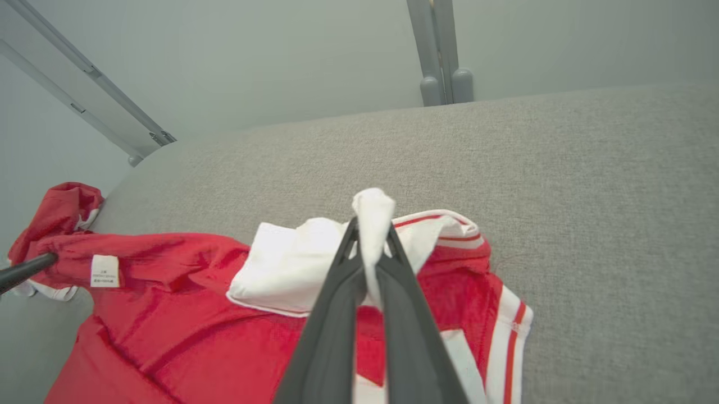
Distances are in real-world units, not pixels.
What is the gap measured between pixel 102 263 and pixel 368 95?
1.923 feet

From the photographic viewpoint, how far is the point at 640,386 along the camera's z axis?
0.408 ft

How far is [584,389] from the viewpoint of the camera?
0.13 metres

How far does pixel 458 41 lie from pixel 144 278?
23.54 inches

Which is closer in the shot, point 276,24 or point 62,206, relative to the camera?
point 62,206

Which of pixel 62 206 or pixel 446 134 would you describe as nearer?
pixel 446 134

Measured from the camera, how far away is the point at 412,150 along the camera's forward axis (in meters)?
0.28

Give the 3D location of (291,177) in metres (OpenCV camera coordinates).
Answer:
(-0.075, -0.029, 0.315)

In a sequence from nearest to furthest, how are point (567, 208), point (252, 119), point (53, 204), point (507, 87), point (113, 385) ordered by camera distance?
1. point (567, 208)
2. point (113, 385)
3. point (53, 204)
4. point (507, 87)
5. point (252, 119)

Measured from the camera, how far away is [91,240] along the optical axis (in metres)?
0.26

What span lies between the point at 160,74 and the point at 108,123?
0.32 metres

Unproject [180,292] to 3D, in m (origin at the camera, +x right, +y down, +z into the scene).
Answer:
(-0.168, 0.084, 0.258)

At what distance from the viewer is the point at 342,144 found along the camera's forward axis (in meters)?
0.33

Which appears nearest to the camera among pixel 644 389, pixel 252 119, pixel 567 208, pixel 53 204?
pixel 644 389

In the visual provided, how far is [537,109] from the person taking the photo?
0.27m

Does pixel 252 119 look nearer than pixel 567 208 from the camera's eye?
No

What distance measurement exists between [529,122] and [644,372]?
206mm

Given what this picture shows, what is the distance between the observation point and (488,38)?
49.5 cm

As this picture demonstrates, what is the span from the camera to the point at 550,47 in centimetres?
47.5

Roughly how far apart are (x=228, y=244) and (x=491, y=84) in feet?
1.88

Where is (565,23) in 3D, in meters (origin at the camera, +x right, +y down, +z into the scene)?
(0.341, -0.296, 0.440)

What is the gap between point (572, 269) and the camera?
164 millimetres

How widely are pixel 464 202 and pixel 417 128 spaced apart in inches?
4.76
